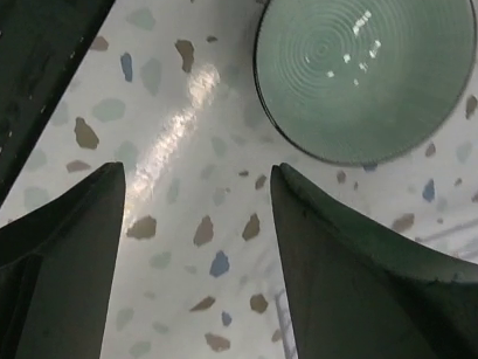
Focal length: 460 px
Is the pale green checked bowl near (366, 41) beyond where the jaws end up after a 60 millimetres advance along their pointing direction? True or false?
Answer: True.
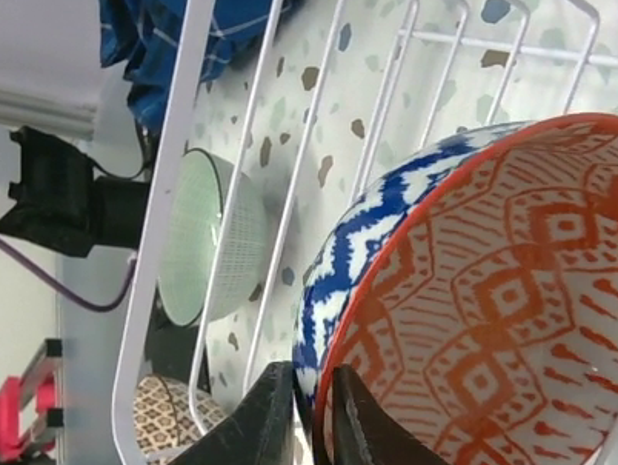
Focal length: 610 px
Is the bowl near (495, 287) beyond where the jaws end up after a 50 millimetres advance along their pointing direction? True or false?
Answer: False.
